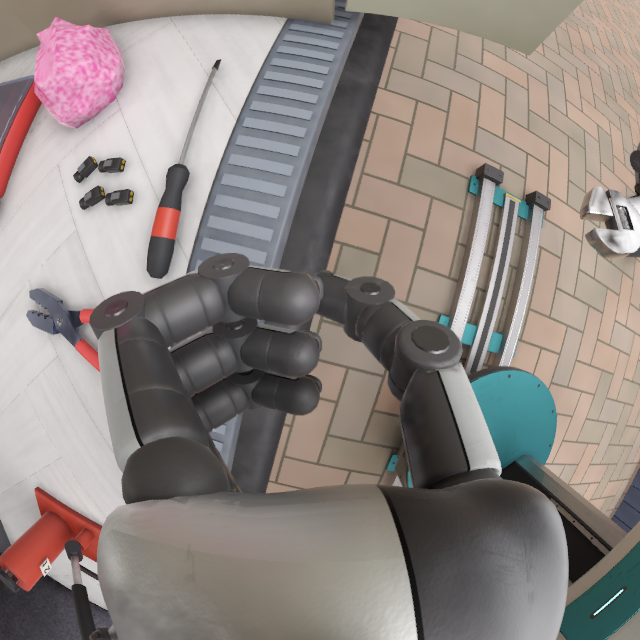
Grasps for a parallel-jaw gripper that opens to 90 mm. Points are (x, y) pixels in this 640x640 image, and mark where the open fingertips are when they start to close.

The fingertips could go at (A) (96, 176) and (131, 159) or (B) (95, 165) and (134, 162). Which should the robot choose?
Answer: A

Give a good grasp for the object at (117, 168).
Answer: [[110, 181], [116, 153]]

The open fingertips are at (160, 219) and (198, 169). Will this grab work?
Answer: No

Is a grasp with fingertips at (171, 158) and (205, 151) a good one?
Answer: Yes

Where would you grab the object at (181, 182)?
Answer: [[175, 156], [198, 157]]

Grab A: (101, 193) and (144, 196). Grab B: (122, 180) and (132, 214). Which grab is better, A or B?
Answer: B

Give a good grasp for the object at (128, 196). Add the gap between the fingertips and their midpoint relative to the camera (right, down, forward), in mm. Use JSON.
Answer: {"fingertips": [[119, 215], [123, 184]], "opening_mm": 38, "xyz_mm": [-229, -138, 285]}

